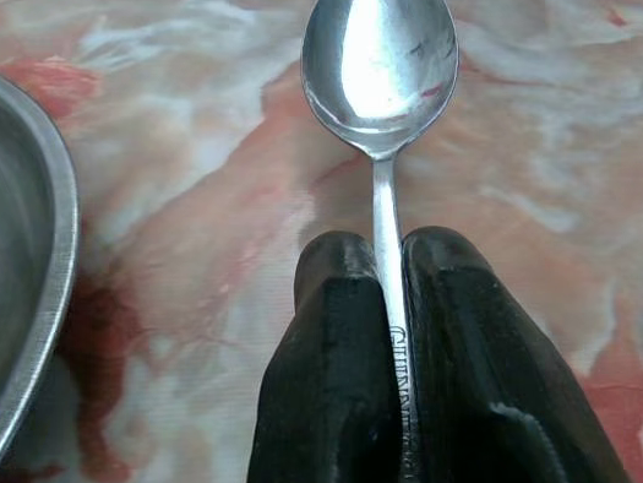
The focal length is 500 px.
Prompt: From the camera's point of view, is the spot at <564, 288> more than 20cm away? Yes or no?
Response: No.

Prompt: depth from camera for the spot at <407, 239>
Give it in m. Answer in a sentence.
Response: The z-distance from the camera to the spot at <407, 239> is 0.096m.

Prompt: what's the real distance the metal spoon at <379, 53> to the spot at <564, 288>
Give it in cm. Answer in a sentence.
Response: From the metal spoon at <379, 53> to the spot at <564, 288> it is 8.3cm.

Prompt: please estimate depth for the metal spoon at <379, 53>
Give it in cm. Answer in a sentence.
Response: The z-distance from the camera to the metal spoon at <379, 53> is 12.9cm.

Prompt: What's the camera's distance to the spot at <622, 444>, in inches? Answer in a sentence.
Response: Along the camera's viewing axis, the spot at <622, 444> is 4.6in out.

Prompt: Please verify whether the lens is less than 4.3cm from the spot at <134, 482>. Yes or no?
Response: No.

